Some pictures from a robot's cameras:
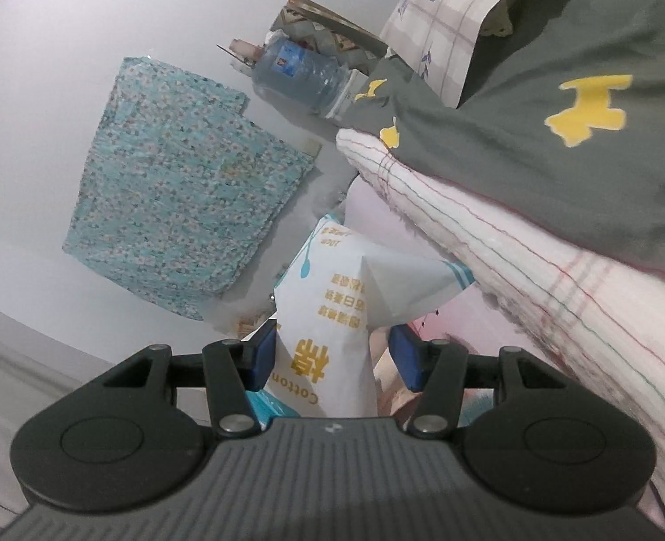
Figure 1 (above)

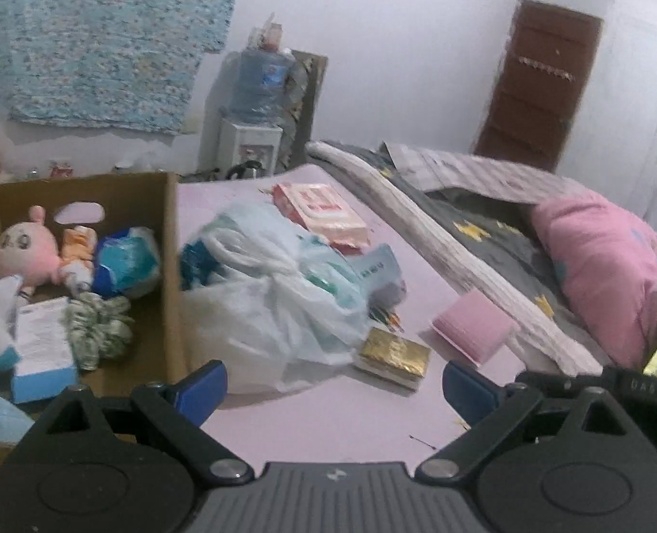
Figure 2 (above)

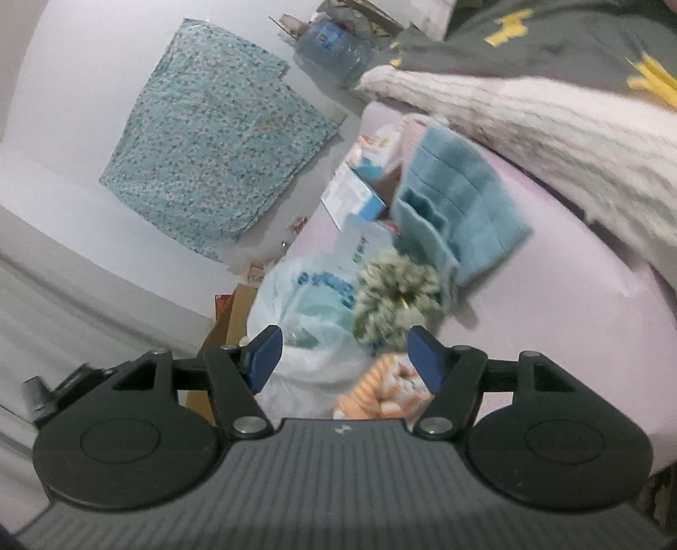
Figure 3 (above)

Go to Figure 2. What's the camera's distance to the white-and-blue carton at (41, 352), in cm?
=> 25.2 cm.
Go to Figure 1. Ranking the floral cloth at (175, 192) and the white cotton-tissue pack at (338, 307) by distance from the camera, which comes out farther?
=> The floral cloth.
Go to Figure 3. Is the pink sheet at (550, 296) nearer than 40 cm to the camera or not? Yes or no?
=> Yes.
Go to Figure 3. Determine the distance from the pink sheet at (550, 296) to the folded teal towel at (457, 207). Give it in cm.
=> 12.1 cm.
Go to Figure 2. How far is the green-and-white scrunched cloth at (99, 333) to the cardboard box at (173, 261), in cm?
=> 11.4 cm.
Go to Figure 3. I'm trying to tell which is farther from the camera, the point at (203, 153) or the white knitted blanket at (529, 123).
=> The point at (203, 153).
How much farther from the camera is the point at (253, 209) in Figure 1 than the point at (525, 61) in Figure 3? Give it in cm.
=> 147.2 cm.
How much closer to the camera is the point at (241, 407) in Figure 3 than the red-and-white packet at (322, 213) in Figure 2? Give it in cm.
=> 51.9 cm.
